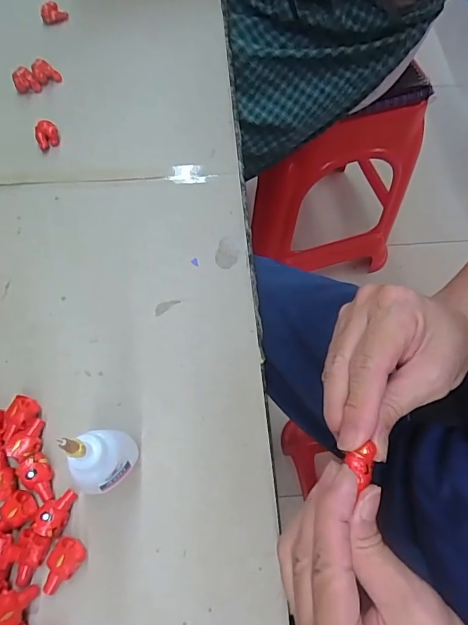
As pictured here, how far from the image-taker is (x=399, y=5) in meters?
0.52

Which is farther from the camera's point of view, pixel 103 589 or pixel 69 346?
pixel 69 346

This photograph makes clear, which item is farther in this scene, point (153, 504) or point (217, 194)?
point (217, 194)

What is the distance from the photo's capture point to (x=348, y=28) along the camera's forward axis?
50.1 cm

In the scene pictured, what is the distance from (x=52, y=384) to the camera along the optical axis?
0.888ft

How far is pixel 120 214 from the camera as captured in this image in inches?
12.78

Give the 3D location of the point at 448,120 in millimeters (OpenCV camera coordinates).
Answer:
(733, -654, 1452)

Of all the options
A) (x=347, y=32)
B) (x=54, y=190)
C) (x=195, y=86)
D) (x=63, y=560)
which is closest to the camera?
(x=63, y=560)

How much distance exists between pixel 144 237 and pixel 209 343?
100 mm

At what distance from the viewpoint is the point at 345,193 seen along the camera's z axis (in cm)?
120.3

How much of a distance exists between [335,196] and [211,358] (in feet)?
3.39

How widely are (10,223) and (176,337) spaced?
0.514 feet

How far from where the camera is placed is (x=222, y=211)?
1.070 feet

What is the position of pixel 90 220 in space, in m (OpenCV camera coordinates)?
(-0.109, -0.069, 0.322)

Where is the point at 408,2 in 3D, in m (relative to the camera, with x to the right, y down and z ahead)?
(0.215, -0.382, 0.525)

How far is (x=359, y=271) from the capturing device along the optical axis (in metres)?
1.10

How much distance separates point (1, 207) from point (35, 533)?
23.0 centimetres

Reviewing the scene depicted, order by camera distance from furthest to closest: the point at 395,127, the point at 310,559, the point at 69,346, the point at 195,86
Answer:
the point at 395,127 → the point at 195,86 → the point at 69,346 → the point at 310,559

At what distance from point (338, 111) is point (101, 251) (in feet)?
1.49

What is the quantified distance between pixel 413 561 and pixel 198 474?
215 mm

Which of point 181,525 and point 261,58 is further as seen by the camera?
point 261,58

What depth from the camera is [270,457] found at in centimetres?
25.5

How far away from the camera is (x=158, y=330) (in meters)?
0.29
